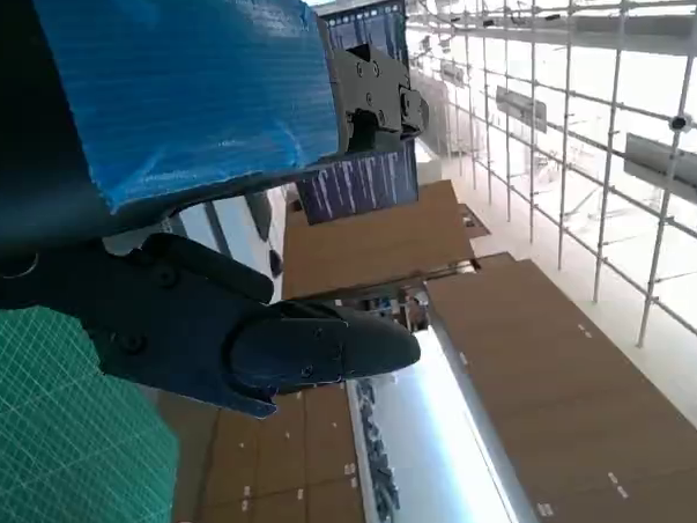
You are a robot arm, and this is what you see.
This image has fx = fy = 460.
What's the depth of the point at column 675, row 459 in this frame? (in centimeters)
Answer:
around 191.2cm
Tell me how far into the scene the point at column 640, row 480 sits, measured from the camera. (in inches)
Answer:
around 73.6in
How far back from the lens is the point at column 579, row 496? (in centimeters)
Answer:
around 186.9cm
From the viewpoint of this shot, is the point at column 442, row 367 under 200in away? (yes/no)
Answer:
yes
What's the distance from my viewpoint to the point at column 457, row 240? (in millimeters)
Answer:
around 4063mm
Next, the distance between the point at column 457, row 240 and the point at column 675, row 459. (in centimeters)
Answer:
around 243.1cm
